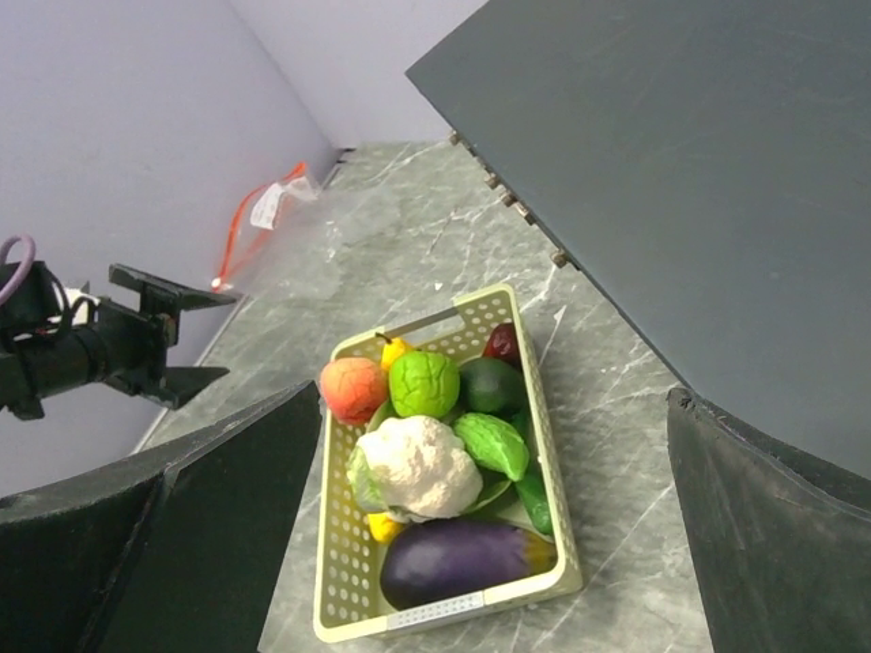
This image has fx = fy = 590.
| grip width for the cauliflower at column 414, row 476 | 10.5 centimeters. |
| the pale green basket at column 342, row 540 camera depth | 52.0 centimeters. |
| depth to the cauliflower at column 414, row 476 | 46.7 centimeters. |
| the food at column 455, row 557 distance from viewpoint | 46.6 centimeters. |
